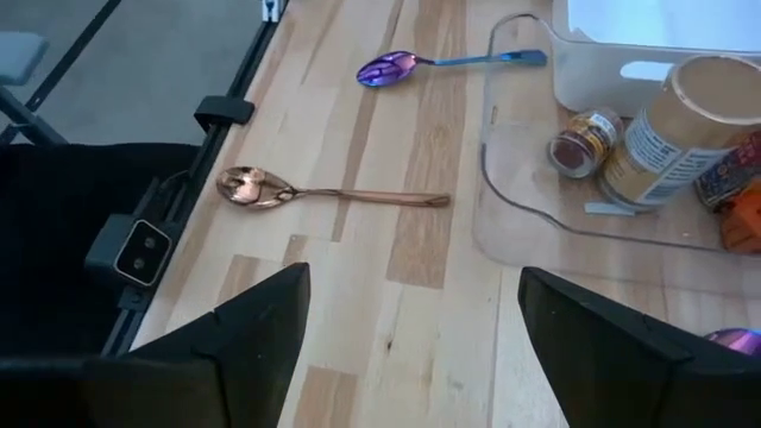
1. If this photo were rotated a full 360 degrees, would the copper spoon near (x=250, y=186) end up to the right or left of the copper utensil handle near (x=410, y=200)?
left
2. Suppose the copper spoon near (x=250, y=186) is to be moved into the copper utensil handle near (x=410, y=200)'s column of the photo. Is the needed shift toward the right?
yes
